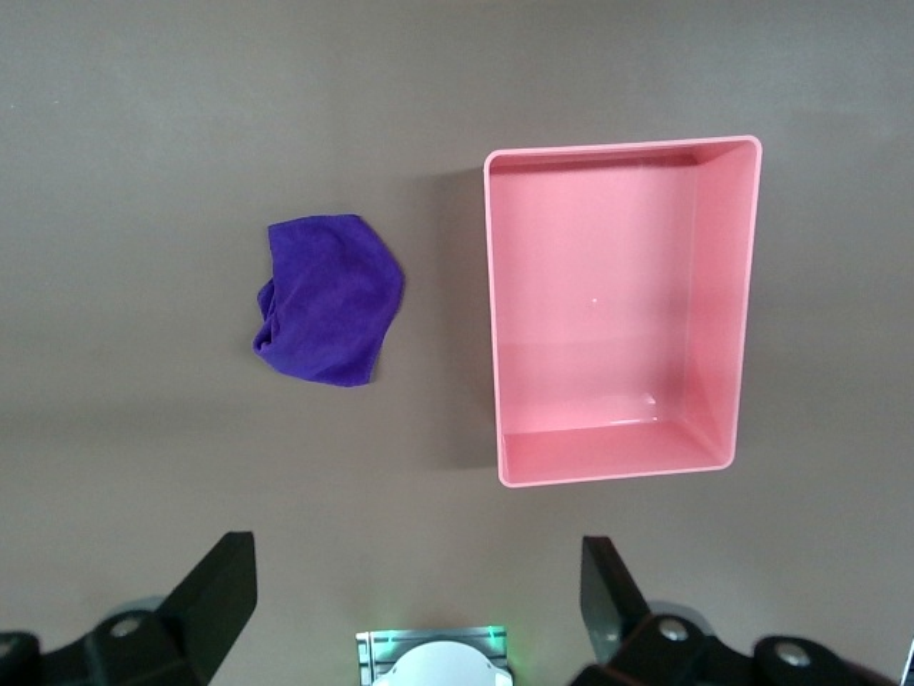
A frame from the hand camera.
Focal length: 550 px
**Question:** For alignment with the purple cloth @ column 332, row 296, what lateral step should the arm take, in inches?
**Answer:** I'd say 4.6 inches to the left.

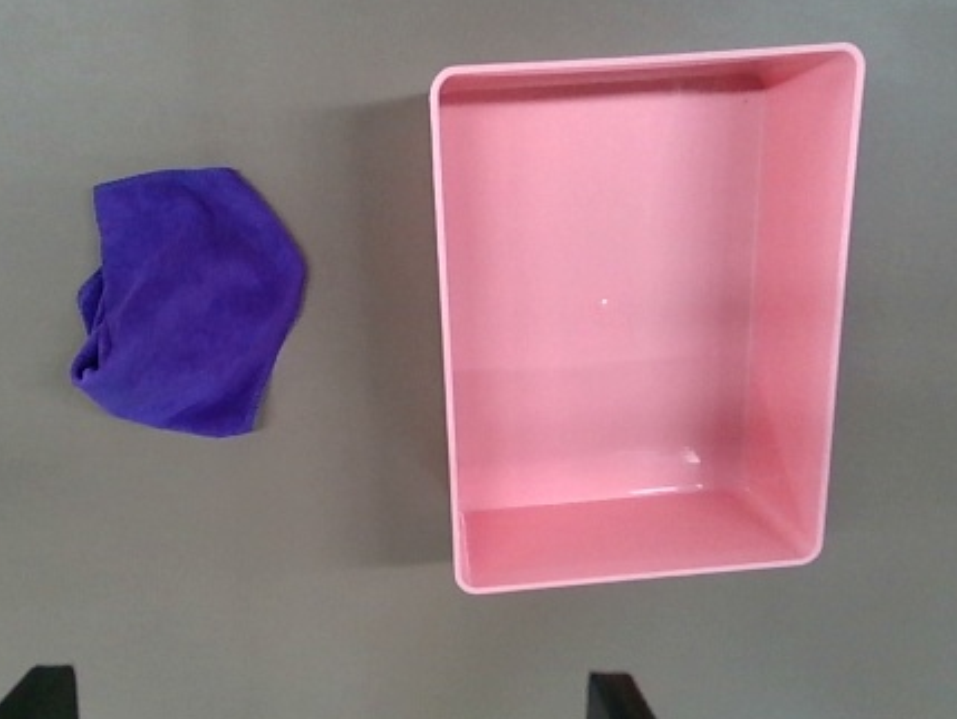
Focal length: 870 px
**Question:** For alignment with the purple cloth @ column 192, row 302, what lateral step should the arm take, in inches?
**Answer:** I'd say 4.7 inches to the left.

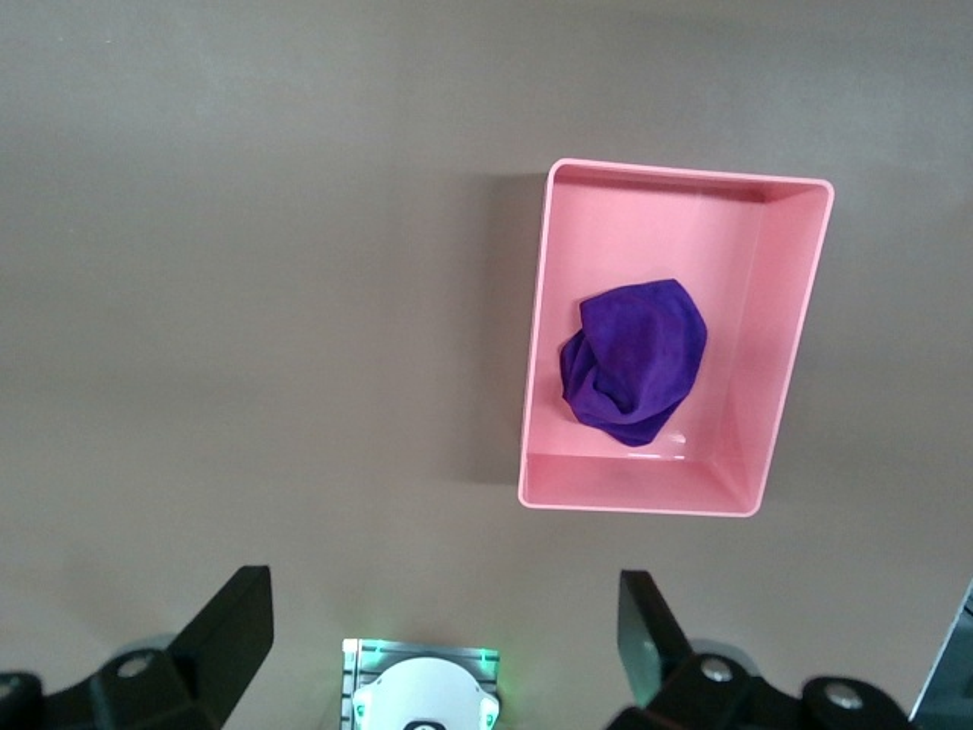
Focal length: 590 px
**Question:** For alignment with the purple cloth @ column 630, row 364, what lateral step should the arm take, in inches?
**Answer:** I'd say 6.0 inches to the right.

